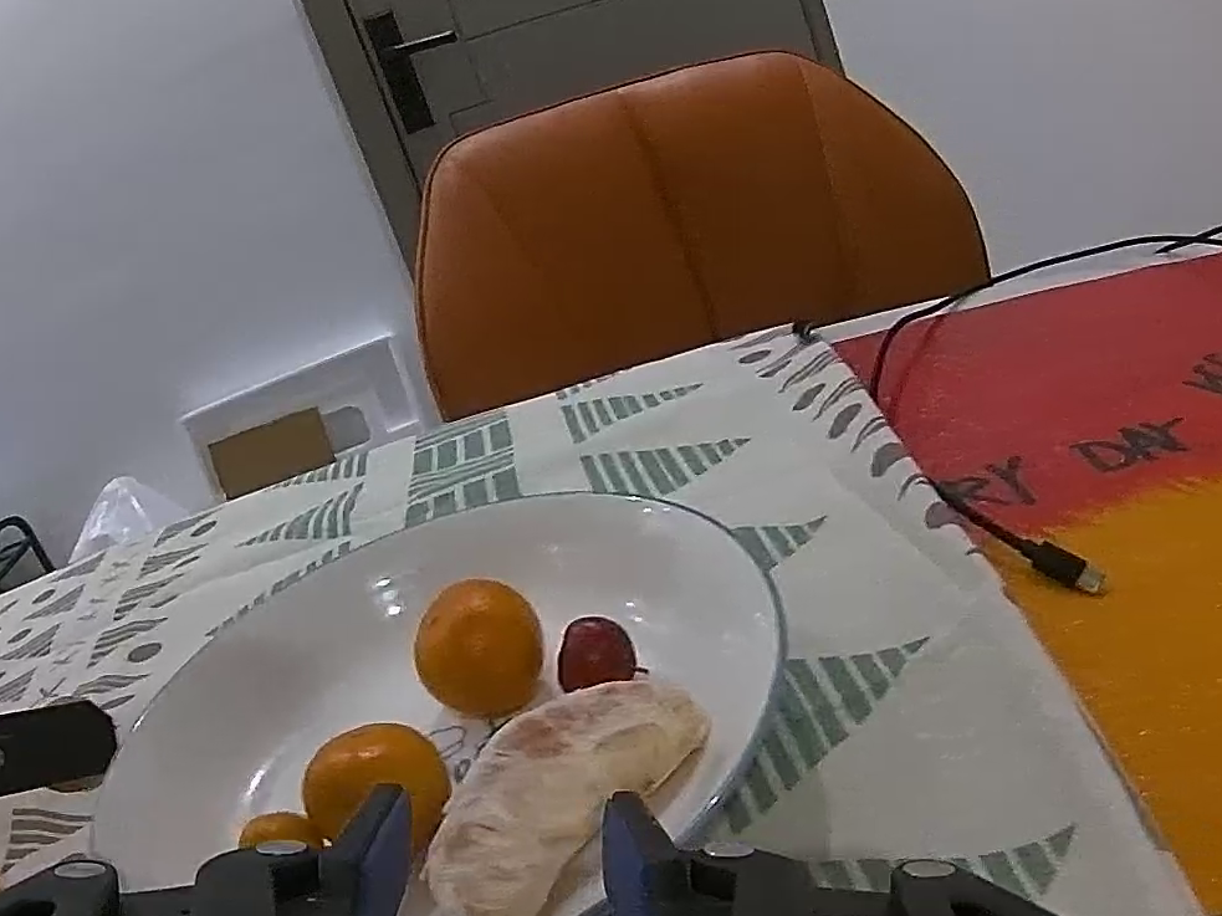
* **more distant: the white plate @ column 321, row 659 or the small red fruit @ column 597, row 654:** white plate
